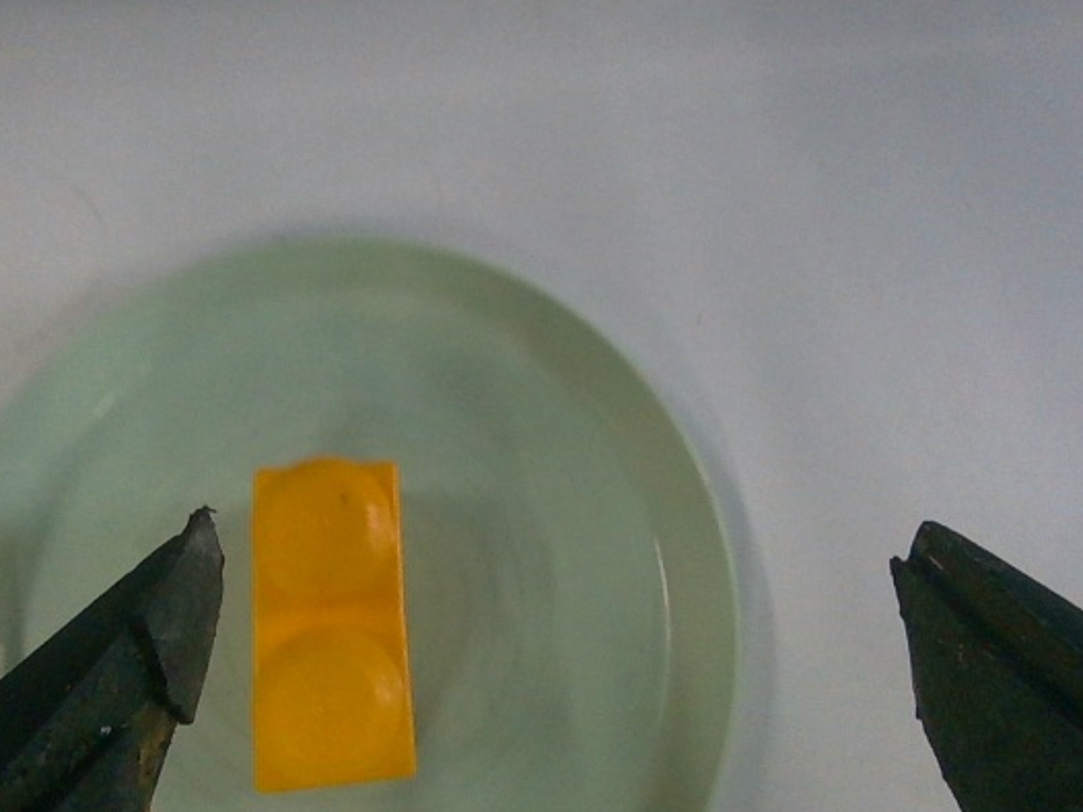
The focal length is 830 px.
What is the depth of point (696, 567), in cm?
19.6
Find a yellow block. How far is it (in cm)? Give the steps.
Position in the image: (334, 627)
Edges: (325, 458), (335, 785)
Span in the image = √((335 − 325)² + (785 − 458)²) = 327 px
Real span ≈ 5.6 cm
Depth = focal length × real span / span in the image = 830 × 5.6 / 327 = 14.2 cm
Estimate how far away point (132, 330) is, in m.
0.204
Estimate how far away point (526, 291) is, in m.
0.214
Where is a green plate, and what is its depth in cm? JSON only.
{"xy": [629, 549], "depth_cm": 20.2}
